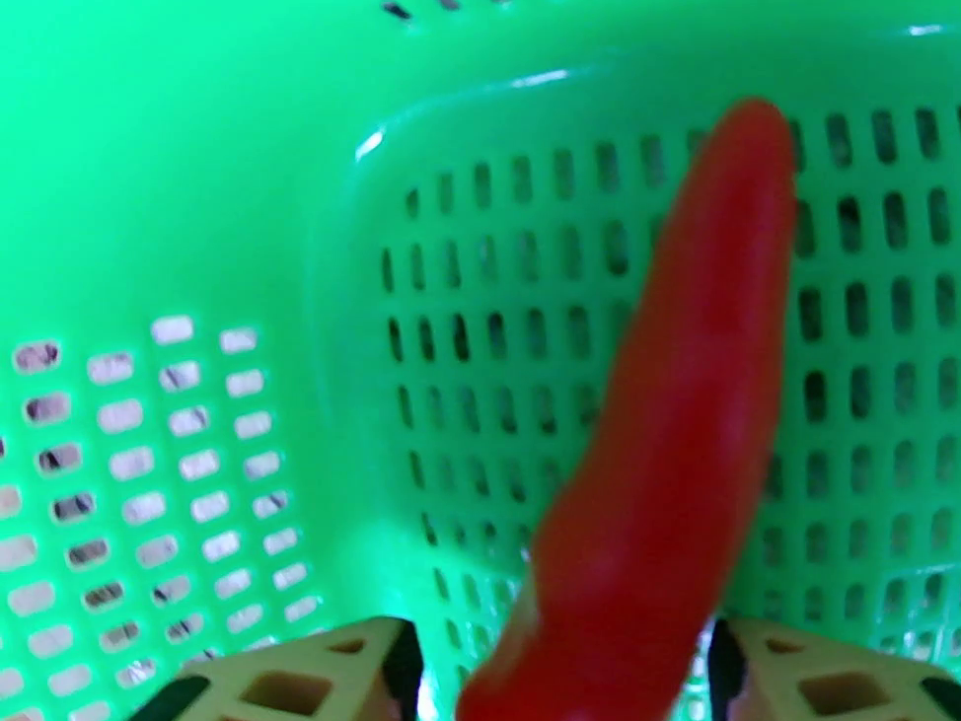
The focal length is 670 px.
**Question:** hey which is nearer the gripper tips, the red chili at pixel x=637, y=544 or the green basket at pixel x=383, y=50?
**Answer:** Closest is the red chili.

